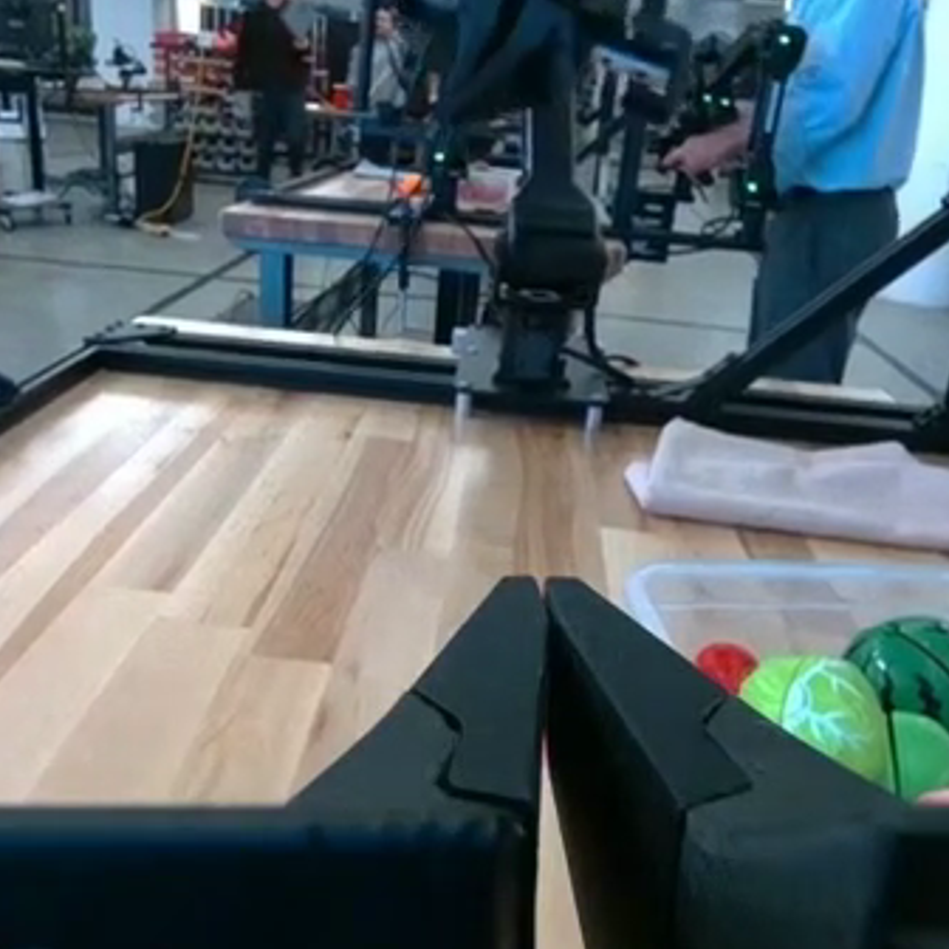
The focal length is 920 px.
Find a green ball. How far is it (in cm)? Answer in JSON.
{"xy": [809, 693], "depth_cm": 31.4}
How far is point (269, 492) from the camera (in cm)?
56.3
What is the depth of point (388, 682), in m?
0.395
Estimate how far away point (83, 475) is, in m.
0.564
